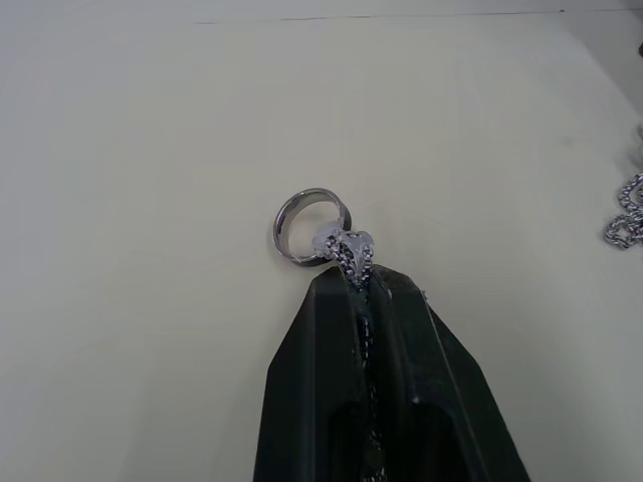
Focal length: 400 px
how far away is pixel (521, 344) from the camera in this shot
I need it in inches. Leave out the unit.
3.8

Depth of pixel (525, 245) from the viewer in inches? Leave out the unit.
4.6

What's the depth to pixel (193, 369) in inches? Leave out the unit.
3.8

Work out which of pixel (194, 387) and pixel (262, 227) is closer to the camera.
pixel (194, 387)

How far back from the lens is pixel (438, 254) in inches? Leave out the unit.
4.5

Compute the depth of pixel (534, 365) in camera coordinates. I need it in inches. Leave out the unit.
3.7

Quick check: how far is pixel (193, 369) from pixel (438, 254) in inches? Leave out the unit.
2.8

I want to know how far pixel (525, 245) is from pixel (521, 344). I need it in inches. Leave out the unit.
1.3

